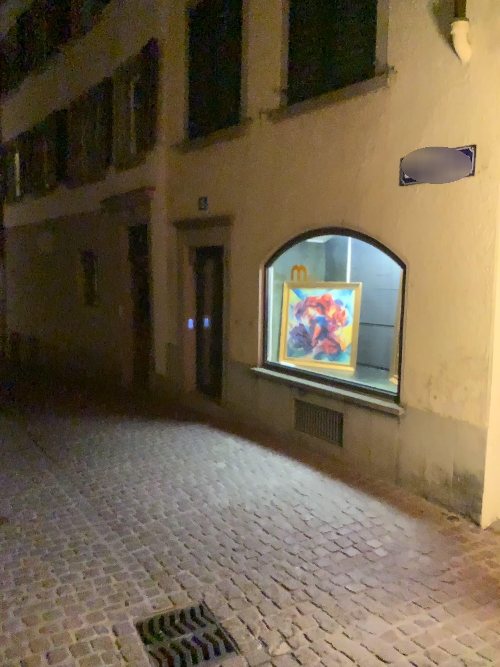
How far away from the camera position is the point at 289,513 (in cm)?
403

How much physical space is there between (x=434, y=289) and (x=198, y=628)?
278cm

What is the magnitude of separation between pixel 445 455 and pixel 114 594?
2478 mm

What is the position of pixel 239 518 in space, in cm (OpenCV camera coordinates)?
(-7, 136, 395)

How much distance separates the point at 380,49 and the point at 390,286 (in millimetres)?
1930

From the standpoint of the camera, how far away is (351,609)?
2.86m

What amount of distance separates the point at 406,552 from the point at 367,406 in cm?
152

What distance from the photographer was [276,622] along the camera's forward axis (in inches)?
110

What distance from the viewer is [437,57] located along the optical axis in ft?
13.4

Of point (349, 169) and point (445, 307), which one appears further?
point (349, 169)

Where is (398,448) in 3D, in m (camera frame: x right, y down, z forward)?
(1.20, 0.98, 4.50)

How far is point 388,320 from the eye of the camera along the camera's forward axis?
485 cm

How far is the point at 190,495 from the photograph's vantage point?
437cm

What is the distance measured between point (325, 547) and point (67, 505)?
196 cm

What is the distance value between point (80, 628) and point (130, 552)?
752 mm

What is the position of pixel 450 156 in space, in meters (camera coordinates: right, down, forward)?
(1.43, -1.21, 3.98)

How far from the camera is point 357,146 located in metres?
4.75

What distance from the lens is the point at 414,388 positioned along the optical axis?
4.38 meters

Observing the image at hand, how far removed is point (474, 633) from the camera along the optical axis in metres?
2.67
